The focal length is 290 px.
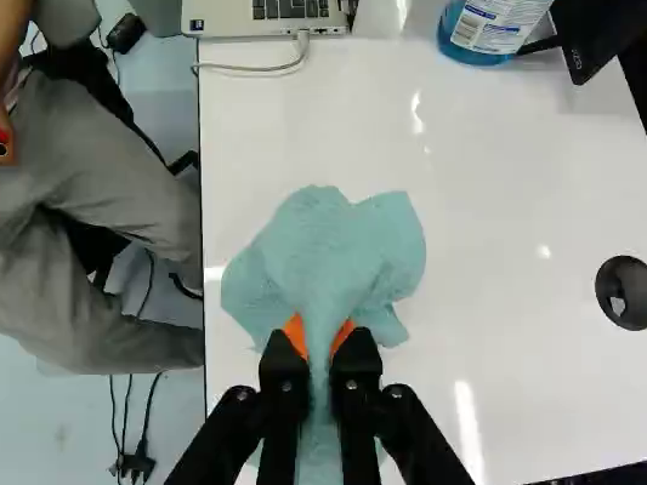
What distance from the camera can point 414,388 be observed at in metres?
0.29

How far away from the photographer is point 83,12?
488 mm

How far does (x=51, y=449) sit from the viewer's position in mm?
896

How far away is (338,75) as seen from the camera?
403mm

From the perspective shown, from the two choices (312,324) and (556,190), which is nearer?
(312,324)

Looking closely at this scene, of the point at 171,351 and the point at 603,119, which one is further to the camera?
the point at 171,351

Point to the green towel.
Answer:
[329, 251]

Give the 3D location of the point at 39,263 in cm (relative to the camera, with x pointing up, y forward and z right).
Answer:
(-3.8, 50.4, -51.1)

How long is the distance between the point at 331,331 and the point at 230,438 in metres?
0.06

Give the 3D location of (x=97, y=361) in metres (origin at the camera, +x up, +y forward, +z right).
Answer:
(-0.226, 0.519, -0.428)

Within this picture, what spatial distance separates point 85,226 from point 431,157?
0.68 metres

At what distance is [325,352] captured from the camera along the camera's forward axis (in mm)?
124

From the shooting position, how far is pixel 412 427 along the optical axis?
0.336 feet

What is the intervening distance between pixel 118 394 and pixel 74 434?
0.20 m

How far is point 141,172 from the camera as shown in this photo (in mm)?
550

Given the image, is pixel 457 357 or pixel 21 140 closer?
pixel 457 357

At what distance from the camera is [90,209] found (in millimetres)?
546

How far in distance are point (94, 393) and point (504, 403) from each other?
125.0cm
